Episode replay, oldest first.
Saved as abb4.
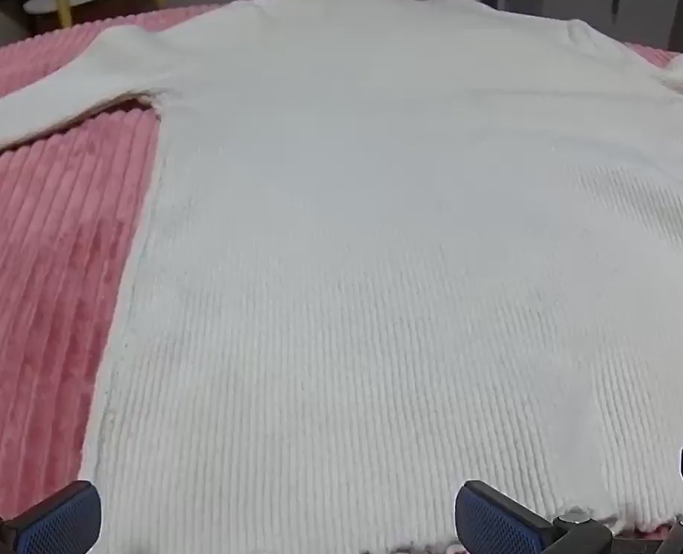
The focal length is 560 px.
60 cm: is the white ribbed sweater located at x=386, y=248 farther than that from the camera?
Nope
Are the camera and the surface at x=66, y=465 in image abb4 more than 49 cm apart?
Nope
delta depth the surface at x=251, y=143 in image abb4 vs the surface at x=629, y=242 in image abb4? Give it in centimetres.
Approximately 5.6 cm
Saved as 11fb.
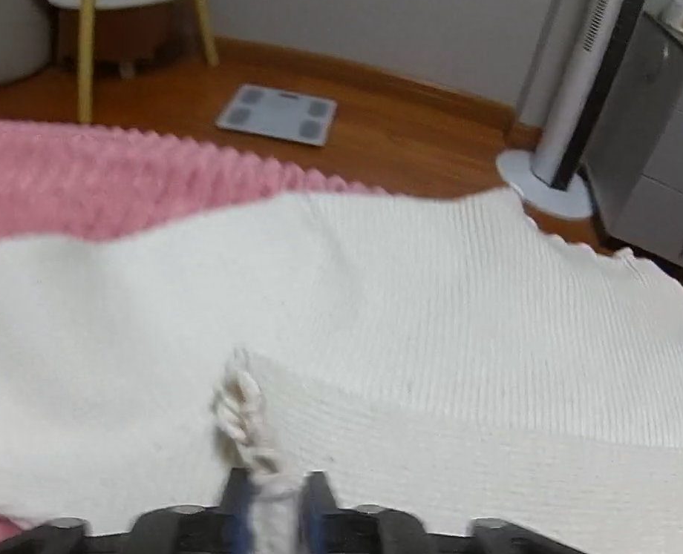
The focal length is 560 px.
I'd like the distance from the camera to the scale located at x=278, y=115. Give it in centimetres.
Approximately 135.1 cm
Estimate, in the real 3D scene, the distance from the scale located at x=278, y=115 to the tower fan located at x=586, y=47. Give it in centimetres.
Approximately 77.0 cm
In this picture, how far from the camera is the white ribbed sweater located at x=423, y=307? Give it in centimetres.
Approximately 23.7 cm
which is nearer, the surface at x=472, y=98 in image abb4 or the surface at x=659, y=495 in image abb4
The surface at x=659, y=495 in image abb4
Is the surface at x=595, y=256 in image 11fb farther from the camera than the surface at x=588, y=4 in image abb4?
Nope
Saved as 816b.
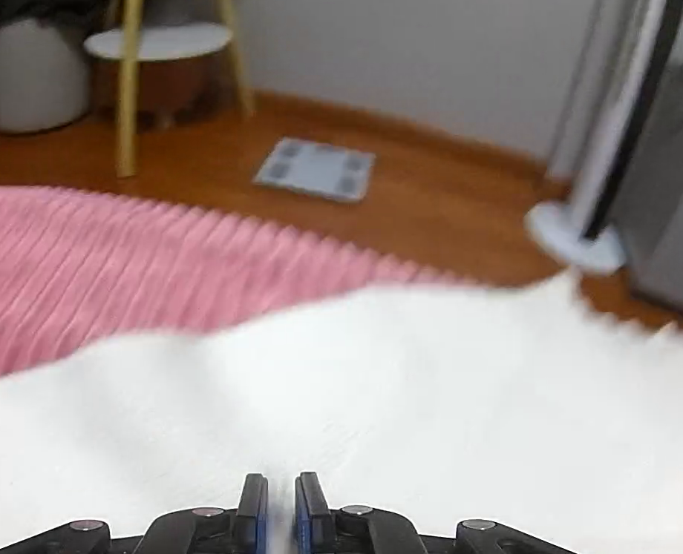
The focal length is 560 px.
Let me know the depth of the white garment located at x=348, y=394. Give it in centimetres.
Approximately 23.6 cm
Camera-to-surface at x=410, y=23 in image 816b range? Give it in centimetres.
Approximately 141.5 cm
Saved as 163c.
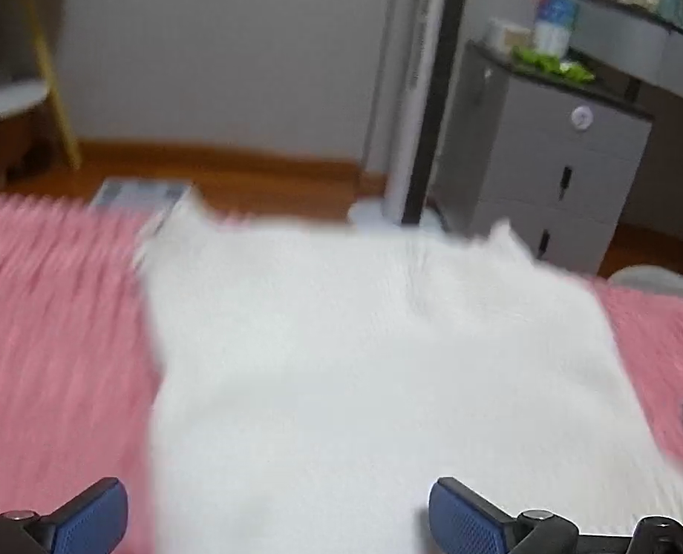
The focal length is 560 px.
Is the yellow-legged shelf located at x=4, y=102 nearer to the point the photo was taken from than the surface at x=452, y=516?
Nope
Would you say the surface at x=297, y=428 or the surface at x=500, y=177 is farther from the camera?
The surface at x=500, y=177
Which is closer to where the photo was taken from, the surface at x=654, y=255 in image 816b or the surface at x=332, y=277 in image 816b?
The surface at x=332, y=277 in image 816b
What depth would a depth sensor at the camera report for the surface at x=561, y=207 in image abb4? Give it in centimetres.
Approximately 30.2 cm
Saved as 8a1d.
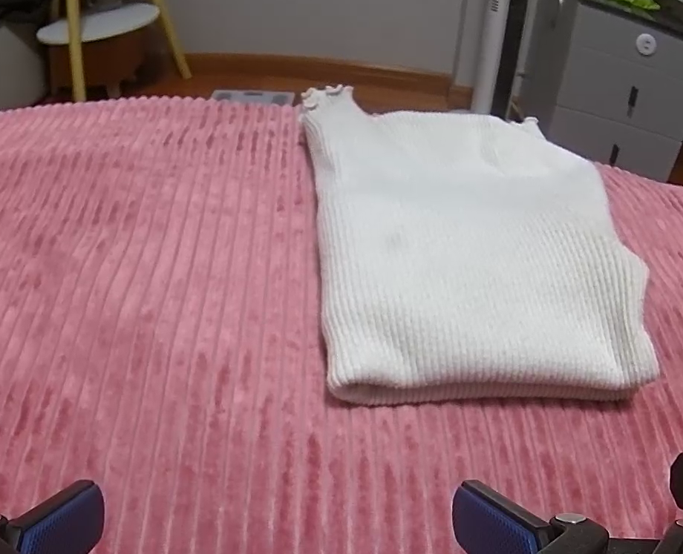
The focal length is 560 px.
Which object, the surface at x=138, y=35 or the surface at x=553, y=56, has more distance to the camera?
The surface at x=138, y=35
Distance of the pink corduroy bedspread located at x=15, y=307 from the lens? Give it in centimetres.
Approximately 32.4 cm
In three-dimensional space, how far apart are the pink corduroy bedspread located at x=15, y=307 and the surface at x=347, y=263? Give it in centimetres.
Approximately 22.2 cm
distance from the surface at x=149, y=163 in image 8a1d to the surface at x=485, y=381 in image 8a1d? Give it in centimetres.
Approximately 31.9 cm
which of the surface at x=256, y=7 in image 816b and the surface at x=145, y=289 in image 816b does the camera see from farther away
The surface at x=256, y=7 in image 816b
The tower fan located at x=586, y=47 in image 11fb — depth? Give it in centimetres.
Approximately 111.2 cm
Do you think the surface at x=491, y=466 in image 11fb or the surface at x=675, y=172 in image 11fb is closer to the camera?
The surface at x=491, y=466 in image 11fb
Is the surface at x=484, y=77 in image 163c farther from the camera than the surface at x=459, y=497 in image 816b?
Yep
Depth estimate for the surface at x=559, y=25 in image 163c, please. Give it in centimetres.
Approximately 131.7 cm
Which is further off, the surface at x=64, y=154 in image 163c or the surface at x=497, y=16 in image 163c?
The surface at x=64, y=154 in image 163c
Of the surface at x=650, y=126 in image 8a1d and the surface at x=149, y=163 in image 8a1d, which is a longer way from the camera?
The surface at x=650, y=126 in image 8a1d
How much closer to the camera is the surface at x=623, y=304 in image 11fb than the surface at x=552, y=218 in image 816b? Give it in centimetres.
113.5 cm
